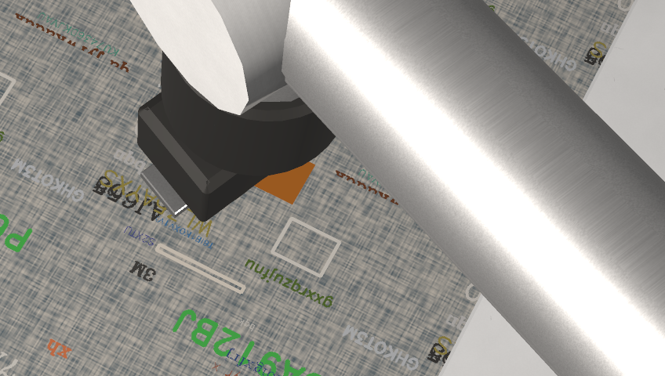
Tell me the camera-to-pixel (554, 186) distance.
22.6 inches.
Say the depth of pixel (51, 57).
74.8 inches.
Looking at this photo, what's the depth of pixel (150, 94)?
74.4 inches.
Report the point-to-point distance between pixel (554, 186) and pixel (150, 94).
52.7 inches.
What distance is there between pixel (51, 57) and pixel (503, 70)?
53.0 inches.
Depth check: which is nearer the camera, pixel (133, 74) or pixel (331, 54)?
Pixel (331, 54).
